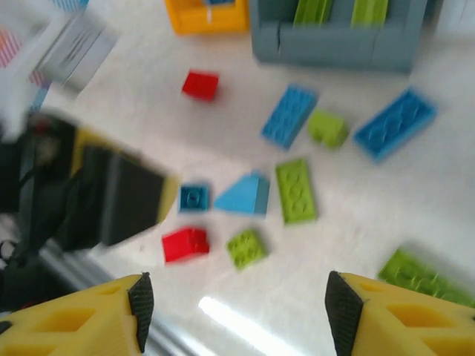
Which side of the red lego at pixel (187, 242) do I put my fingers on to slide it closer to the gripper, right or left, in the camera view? left
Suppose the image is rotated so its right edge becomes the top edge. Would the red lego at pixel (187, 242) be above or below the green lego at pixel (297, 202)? below
